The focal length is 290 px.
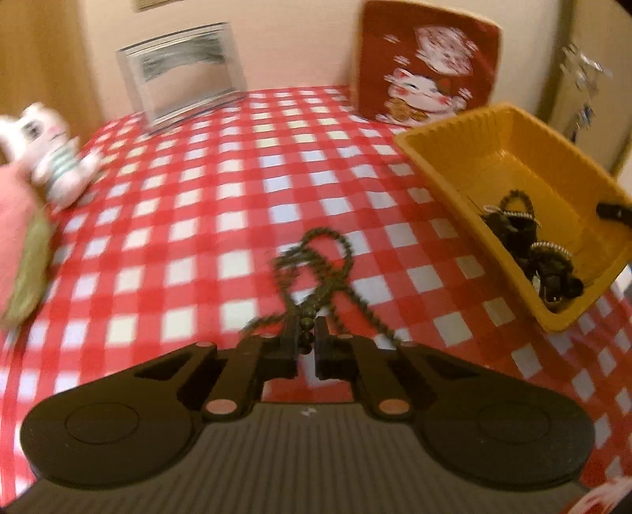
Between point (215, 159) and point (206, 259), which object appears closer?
point (206, 259)

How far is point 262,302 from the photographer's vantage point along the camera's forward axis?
8.77 inches

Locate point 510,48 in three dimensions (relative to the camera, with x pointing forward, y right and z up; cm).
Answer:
(52.0, 56.2, 56.1)

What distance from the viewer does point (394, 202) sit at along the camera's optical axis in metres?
0.304

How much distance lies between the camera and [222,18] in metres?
0.428

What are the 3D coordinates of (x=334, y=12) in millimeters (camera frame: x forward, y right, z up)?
(455, 55, 487)

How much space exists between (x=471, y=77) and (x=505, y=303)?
34.5 centimetres

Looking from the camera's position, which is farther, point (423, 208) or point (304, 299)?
point (423, 208)

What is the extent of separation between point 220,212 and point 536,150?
1.281ft

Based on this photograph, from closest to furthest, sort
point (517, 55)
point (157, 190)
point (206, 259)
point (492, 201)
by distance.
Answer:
point (206, 259)
point (492, 201)
point (157, 190)
point (517, 55)

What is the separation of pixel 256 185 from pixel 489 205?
0.265 metres

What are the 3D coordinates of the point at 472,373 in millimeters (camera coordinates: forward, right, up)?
(69, 46, -35)

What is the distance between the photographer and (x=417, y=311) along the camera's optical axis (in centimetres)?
21.7

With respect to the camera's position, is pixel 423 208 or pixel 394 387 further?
pixel 423 208

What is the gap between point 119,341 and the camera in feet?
0.627

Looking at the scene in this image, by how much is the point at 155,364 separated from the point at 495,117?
41.8 centimetres

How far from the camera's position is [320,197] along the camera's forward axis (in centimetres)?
30.8

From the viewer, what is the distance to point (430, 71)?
1.185ft

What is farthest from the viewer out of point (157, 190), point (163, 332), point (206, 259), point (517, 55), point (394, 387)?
point (517, 55)

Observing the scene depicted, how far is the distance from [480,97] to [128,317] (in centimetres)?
53.5

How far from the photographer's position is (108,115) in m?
0.502

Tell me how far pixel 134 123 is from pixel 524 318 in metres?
0.674

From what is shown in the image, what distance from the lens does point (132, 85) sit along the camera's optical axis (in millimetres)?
358
